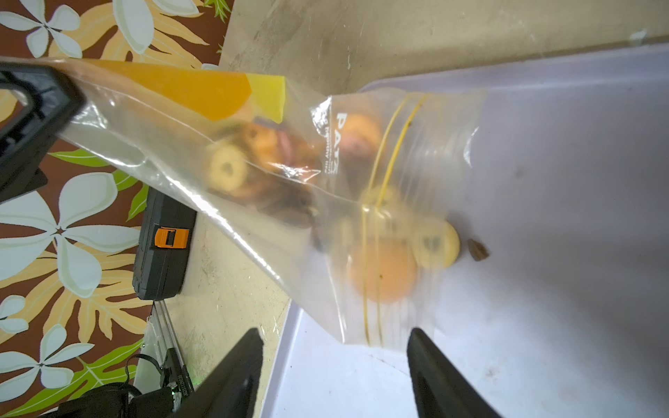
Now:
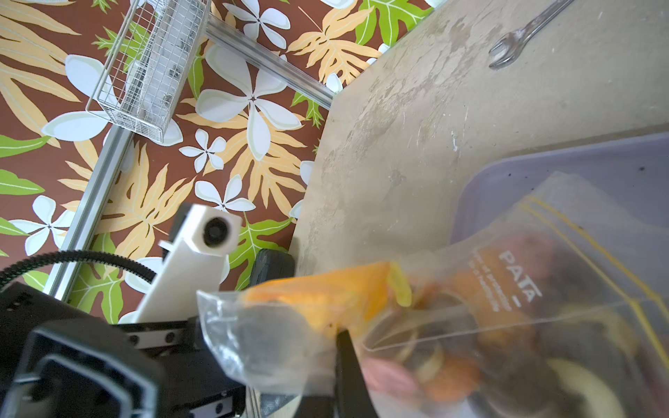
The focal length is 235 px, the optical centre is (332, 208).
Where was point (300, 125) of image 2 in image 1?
[197, 13]
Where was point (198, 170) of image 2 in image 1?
[36, 54]
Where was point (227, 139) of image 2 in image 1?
[80, 12]
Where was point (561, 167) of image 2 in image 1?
[416, 92]
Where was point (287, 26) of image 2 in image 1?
out of view
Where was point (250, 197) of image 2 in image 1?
hidden
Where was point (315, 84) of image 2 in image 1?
out of view
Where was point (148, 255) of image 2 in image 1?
out of view
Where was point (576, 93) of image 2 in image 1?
[440, 21]
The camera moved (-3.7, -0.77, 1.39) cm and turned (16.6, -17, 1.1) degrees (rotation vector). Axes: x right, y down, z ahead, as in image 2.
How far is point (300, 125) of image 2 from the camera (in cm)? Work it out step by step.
Match in image 1: (197, 13)
Lens distortion: small, but non-square pixels can throw off triangulation
Depth by eye ≈ 68.0 cm
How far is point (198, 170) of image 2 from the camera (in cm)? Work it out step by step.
Match in image 1: (36, 54)
Lens distortion: small, but non-square pixels can throw off triangulation
Depth by eye ≈ 56.5 cm
